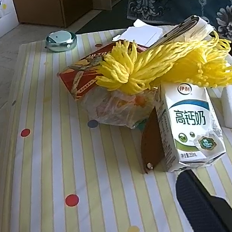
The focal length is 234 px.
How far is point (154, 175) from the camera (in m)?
0.25
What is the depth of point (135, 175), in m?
0.26
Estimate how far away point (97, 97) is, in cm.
30.7
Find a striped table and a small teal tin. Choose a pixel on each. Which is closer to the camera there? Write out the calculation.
Striped table: pixel (82, 196), depth ≈ 24.5 cm
Small teal tin: pixel (61, 42), depth ≈ 45.7 cm
Depths: 24.5 < 45.7
Answer: striped table
